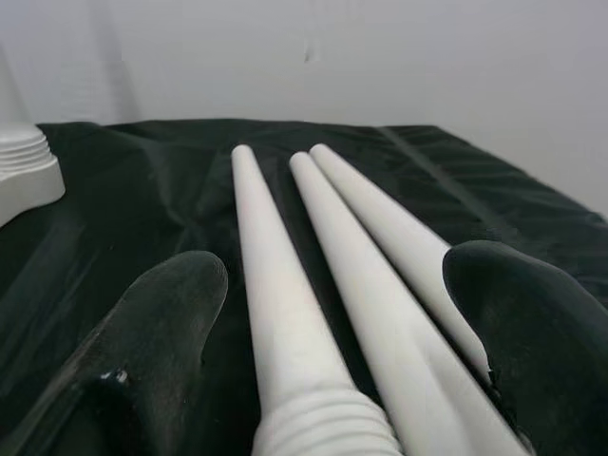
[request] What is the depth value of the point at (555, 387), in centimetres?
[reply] I'd estimate 6.4 cm.
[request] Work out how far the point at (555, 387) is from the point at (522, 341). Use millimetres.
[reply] I'd say 9 mm.
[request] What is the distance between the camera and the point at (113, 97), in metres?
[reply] The camera is 0.566 m from the point at (113, 97).
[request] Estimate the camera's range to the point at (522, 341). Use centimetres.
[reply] 7.1 cm from the camera.
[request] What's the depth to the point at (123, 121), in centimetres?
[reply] 58.2 cm or so.
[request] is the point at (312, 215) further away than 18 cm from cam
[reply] yes
